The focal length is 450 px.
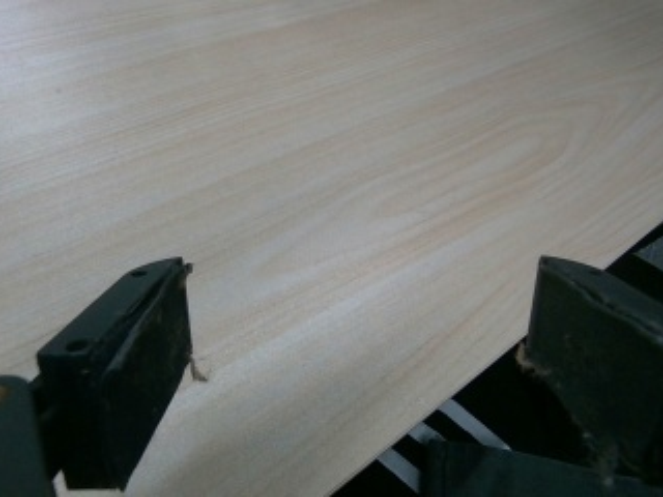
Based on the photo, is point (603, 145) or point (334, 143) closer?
point (334, 143)

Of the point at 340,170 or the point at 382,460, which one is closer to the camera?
the point at 382,460

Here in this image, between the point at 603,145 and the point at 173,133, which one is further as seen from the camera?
the point at 603,145

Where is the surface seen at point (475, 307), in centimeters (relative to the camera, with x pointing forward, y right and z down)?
(15.5, 5.0, 2.0)

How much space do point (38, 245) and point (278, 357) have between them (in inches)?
3.31

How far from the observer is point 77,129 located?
0.557 feet

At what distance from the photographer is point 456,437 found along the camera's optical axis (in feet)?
0.424

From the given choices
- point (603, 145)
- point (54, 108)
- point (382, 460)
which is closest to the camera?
point (382, 460)

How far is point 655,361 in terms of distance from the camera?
63mm

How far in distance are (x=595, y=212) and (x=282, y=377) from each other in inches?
5.99

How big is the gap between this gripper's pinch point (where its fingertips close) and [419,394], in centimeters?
4.6

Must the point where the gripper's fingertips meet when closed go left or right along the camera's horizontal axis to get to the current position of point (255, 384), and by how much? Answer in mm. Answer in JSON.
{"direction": "left", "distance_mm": 30}

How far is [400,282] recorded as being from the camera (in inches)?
6.14

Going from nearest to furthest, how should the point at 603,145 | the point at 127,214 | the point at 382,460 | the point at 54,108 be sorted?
the point at 382,460
the point at 127,214
the point at 54,108
the point at 603,145

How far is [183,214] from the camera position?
0.156 metres

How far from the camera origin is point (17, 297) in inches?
5.11

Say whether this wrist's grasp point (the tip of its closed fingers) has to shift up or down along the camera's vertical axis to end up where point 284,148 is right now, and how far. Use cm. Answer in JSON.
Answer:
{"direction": "up", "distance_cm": 4.8}

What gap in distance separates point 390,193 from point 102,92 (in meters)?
0.125

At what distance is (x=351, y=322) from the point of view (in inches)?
5.67

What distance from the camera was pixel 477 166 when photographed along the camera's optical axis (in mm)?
197

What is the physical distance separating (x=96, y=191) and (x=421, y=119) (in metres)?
0.141

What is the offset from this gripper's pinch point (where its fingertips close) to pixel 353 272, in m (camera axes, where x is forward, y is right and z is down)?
(0.041, -0.001, 0.001)

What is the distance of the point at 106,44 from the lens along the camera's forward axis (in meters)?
0.201

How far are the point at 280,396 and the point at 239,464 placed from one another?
21 mm

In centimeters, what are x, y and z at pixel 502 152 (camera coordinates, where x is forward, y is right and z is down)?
(20.5, 7.8, -4.4)

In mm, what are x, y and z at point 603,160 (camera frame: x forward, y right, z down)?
(215, 130, -42)

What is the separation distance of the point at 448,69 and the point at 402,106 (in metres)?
0.046
